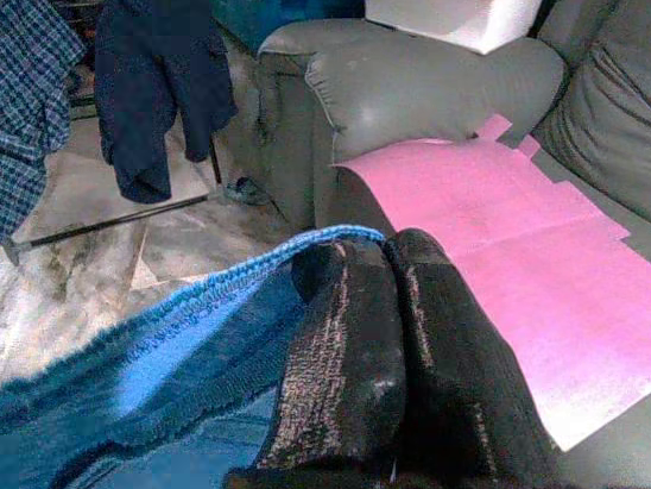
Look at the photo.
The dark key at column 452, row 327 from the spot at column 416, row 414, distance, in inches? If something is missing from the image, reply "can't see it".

can't see it

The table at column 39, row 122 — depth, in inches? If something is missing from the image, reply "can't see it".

can't see it

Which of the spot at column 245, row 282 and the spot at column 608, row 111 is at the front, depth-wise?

spot at column 245, row 282

